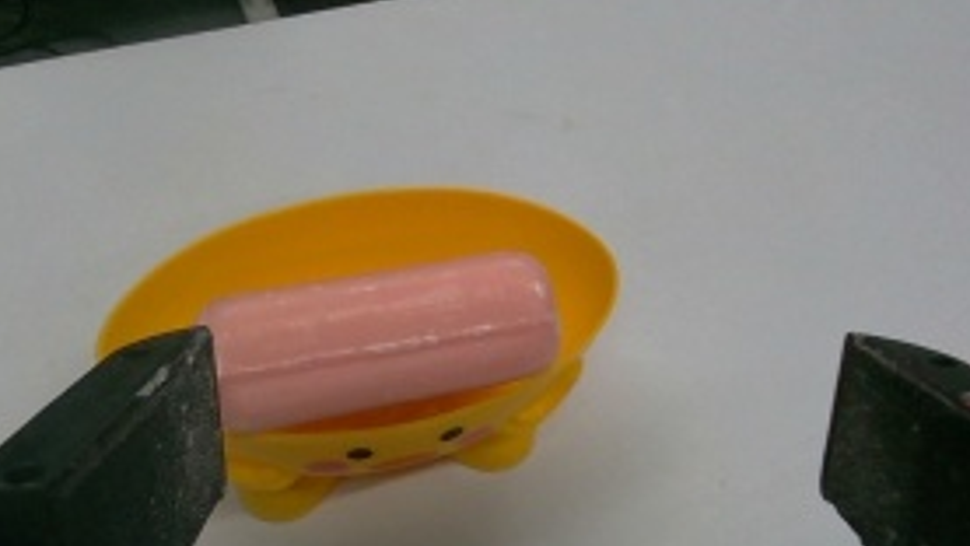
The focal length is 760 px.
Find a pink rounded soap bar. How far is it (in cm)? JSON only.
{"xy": [369, 341], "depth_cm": 15.6}
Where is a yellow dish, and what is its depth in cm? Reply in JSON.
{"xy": [369, 229], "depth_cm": 21.3}
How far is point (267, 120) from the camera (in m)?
0.320
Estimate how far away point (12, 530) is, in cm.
6.3
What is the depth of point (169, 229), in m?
0.279
